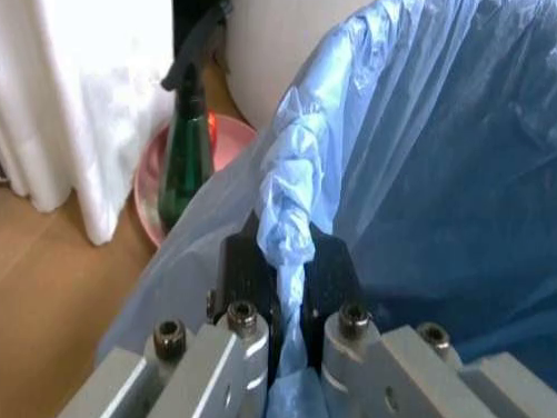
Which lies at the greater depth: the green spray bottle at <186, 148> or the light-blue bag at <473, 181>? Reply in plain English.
Of the green spray bottle at <186, 148> and the light-blue bag at <473, 181>, the one farther from the camera is the green spray bottle.

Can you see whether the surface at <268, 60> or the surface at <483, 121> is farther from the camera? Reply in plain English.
Of the surface at <268, 60> and the surface at <483, 121>, the more distant from the viewpoint is the surface at <268, 60>.

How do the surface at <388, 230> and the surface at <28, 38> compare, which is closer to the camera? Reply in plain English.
Measured from the camera, the closer of the surface at <388, 230> and the surface at <28, 38> is the surface at <388, 230>.

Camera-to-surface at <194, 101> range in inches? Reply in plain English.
From the viewpoint of this photo, the surface at <194, 101> is 14.2in away.

